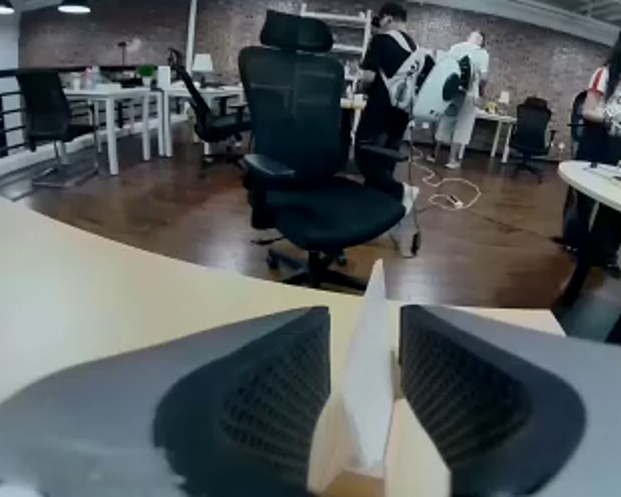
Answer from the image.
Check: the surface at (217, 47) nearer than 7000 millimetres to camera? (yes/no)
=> Yes.
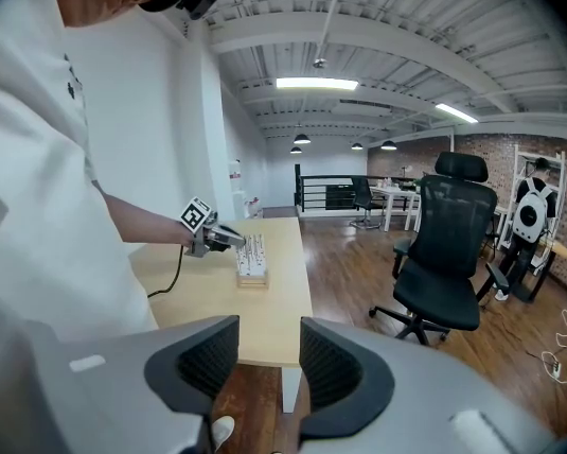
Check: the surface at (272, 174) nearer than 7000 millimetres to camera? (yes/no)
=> Yes.
